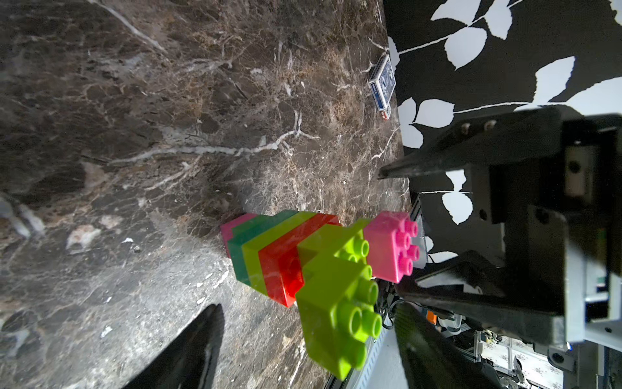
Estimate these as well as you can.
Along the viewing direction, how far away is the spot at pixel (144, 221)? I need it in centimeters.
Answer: 15.7
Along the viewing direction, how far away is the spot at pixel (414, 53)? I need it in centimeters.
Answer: 57.6
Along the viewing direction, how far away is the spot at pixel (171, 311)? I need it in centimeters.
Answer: 17.0
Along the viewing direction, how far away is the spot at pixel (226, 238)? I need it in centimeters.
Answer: 18.8
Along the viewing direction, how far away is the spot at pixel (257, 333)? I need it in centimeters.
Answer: 23.0
